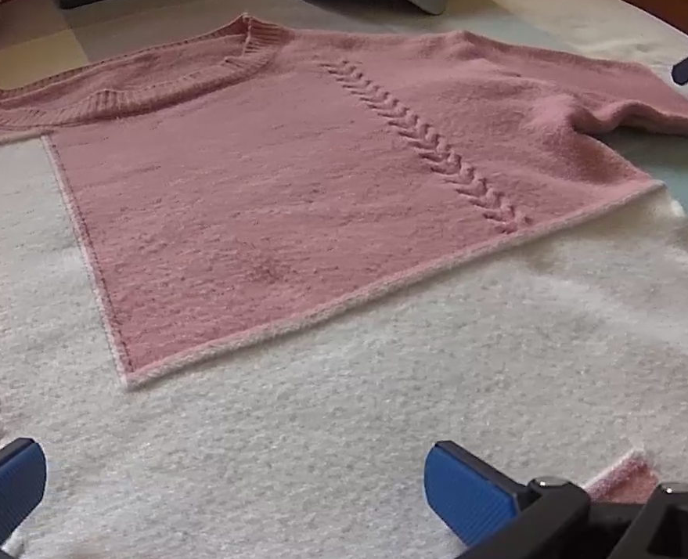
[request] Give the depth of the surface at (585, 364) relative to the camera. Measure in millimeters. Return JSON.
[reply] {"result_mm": 200}
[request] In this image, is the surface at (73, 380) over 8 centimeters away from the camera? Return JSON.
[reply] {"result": true}
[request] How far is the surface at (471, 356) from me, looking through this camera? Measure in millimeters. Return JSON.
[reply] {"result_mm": 198}
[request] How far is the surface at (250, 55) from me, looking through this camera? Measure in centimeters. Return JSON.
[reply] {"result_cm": 36.7}
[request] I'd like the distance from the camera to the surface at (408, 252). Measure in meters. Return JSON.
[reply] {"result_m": 0.232}
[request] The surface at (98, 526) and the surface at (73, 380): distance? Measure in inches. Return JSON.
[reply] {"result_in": 2.2}
